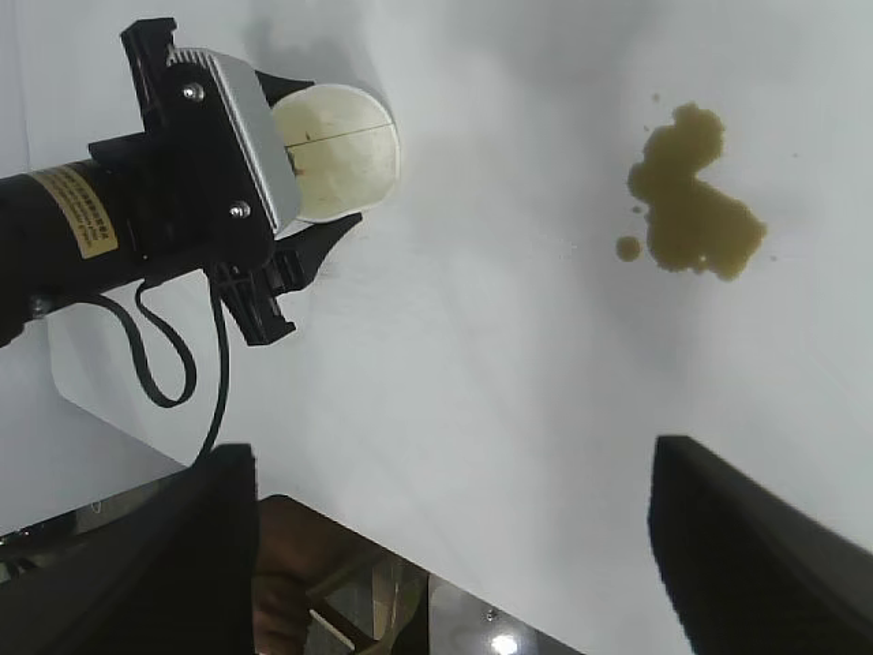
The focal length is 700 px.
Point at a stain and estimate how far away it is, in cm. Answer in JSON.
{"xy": [696, 220], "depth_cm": 30.1}
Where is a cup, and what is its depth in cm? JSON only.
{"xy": [341, 149], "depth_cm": 37.9}
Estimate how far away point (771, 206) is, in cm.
28.2
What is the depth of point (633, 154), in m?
0.31
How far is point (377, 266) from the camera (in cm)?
41.9
